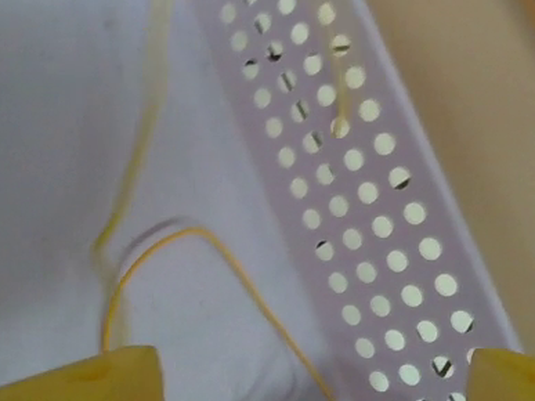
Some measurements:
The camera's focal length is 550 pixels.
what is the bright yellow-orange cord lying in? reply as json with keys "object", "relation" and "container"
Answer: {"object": "yellow-orange cord", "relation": "in", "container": "pale purple basket with holes"}
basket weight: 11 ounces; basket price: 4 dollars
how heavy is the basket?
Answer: 11 ounces
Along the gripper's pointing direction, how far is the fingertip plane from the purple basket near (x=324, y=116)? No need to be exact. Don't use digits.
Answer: fifteen centimetres
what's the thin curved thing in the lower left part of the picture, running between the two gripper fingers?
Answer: a yellow-orange string or cord
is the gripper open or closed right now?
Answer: it's open
